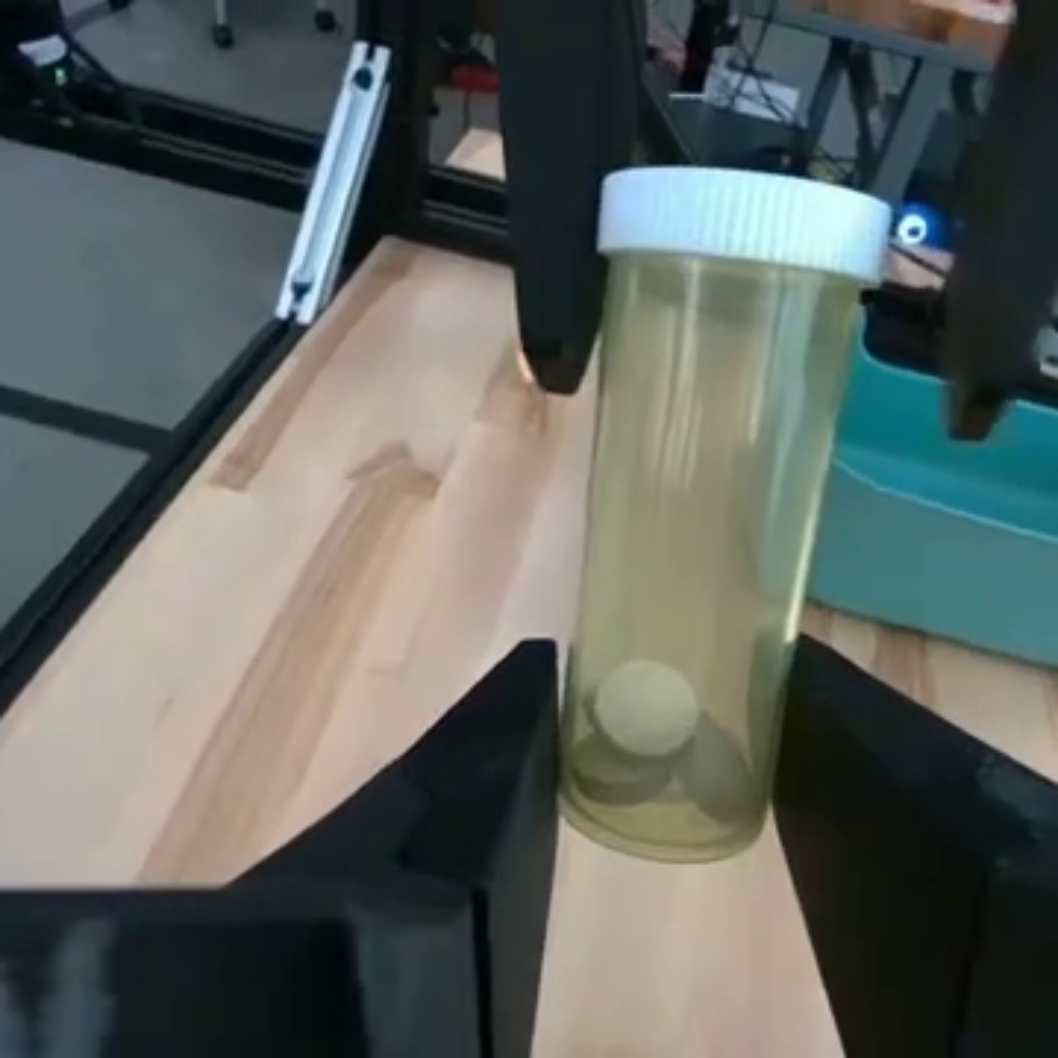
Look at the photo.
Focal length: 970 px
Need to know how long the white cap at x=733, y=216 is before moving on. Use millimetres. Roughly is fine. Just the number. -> 25
